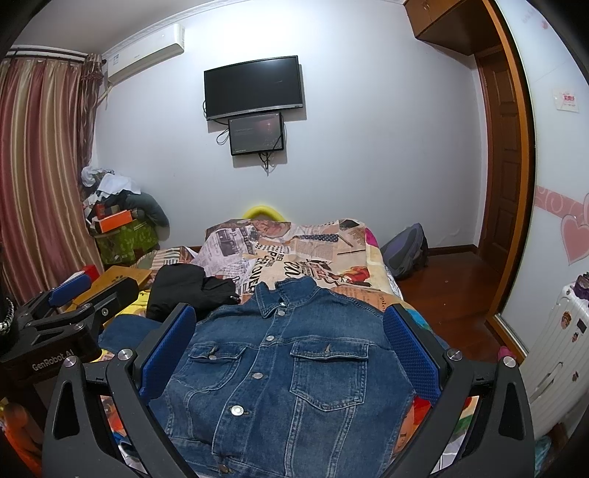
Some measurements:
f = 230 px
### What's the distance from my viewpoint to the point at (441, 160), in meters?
~1.536m

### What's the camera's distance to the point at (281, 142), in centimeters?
~151.3cm

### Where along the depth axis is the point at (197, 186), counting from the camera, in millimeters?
~1732mm

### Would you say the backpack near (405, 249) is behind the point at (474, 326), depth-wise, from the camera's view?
yes

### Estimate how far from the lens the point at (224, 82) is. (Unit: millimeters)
~1337mm

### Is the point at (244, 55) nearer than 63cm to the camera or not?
no

